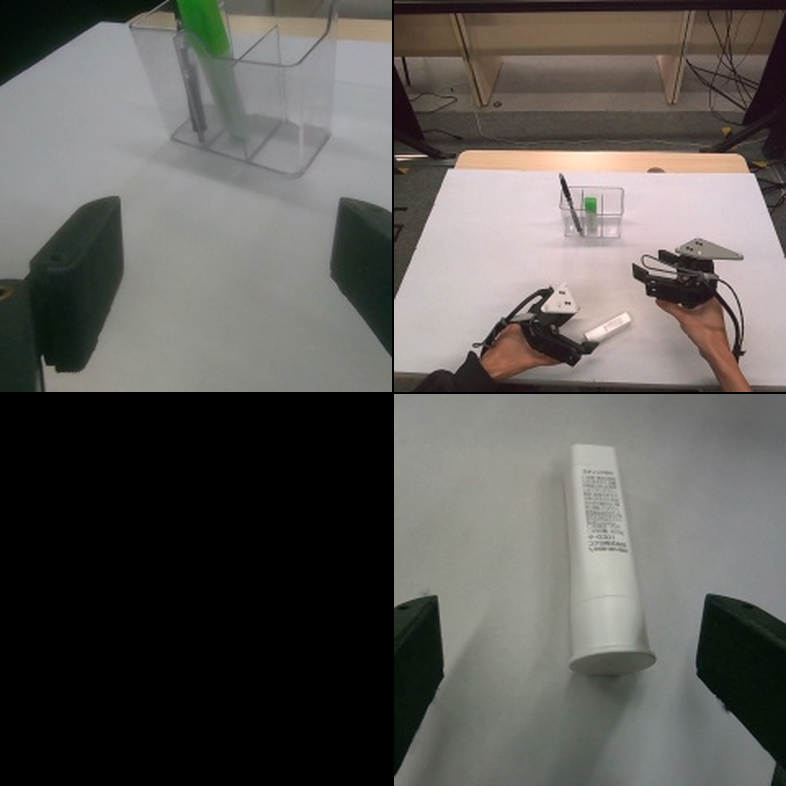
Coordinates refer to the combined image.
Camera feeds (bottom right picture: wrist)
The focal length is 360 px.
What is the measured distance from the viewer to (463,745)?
104 mm

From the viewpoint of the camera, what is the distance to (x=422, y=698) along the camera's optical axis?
0.248 ft

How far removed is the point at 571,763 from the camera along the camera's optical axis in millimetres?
110

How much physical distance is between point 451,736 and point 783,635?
0.304 ft

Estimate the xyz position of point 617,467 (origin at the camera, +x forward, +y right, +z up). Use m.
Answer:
(0.141, 0.010, 0.048)

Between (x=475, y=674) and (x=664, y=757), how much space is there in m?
0.067

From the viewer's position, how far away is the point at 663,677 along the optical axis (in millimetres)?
130

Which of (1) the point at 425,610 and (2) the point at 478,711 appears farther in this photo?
(2) the point at 478,711

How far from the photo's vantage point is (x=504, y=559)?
13.5 centimetres

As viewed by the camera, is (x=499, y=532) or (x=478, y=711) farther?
(x=499, y=532)

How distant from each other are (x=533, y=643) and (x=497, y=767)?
41mm

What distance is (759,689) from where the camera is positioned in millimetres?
82

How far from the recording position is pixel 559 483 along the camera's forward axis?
159mm

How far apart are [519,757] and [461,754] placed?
0.017 m

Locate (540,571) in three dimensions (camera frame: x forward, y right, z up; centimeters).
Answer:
(13.7, -2.0, 0.7)

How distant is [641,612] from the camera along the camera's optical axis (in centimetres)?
11.4

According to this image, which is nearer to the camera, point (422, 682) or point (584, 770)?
point (422, 682)
